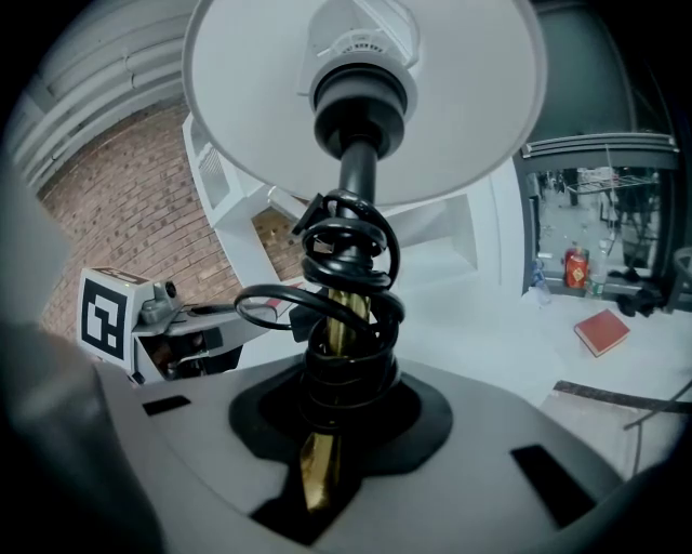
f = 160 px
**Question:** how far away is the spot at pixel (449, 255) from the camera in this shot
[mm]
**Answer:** Approx. 585 millimeters

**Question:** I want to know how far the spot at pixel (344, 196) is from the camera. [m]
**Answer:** Approx. 0.074 meters

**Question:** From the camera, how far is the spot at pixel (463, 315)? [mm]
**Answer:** Approx. 327 millimeters

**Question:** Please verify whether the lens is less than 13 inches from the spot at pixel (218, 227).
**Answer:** No

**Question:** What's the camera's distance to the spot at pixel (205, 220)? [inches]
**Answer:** Approx. 30.9 inches

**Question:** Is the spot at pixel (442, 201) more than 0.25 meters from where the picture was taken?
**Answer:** Yes

